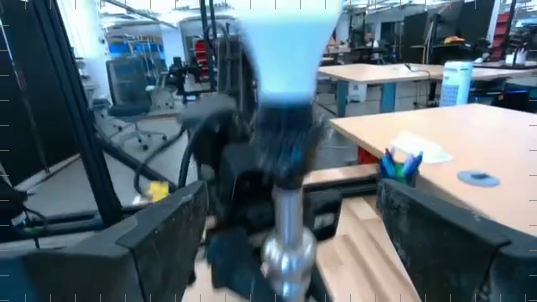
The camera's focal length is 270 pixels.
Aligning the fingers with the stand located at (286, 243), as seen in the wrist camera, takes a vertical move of 6 centimeters down.
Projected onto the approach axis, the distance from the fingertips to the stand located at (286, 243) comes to 5 centimeters.
